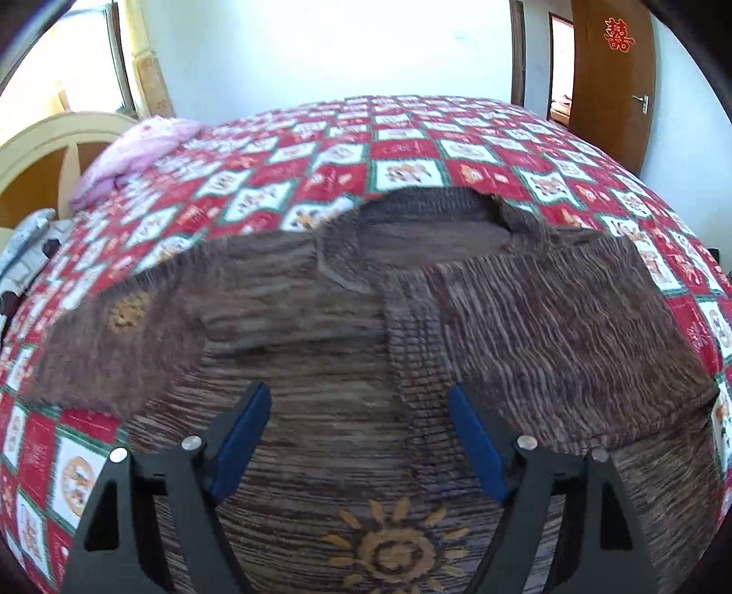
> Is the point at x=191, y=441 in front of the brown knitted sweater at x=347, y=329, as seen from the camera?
yes
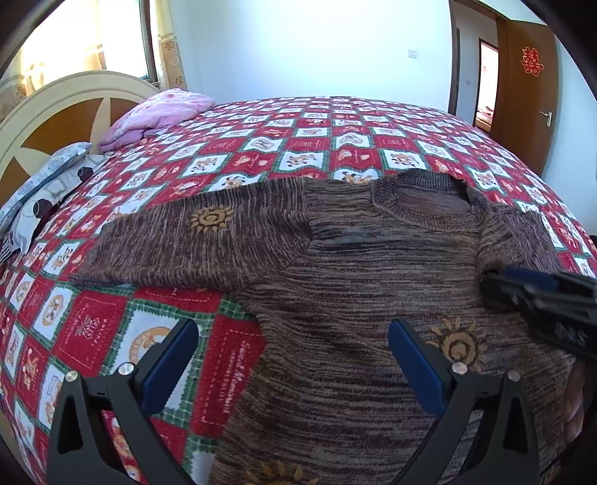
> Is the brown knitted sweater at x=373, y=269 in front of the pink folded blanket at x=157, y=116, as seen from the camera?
yes
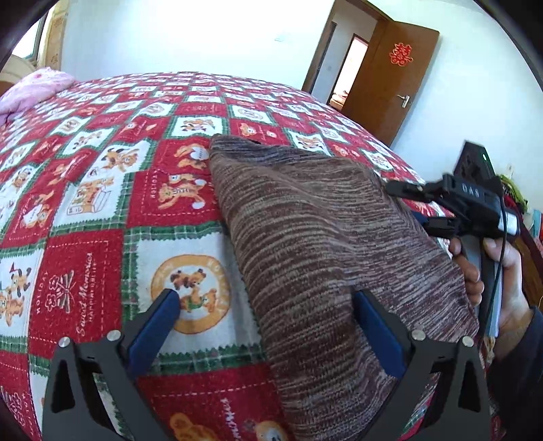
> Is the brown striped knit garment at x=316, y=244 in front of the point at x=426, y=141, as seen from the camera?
yes
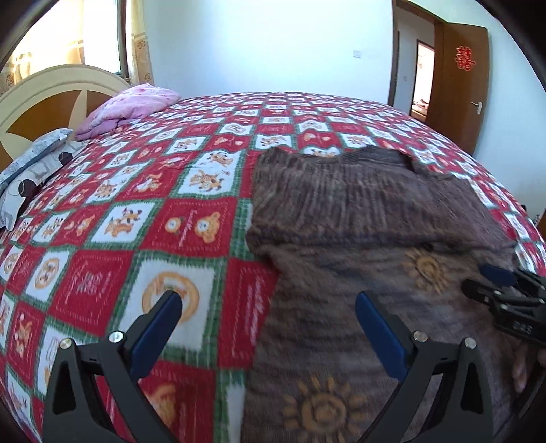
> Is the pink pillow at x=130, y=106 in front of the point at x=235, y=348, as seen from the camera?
no
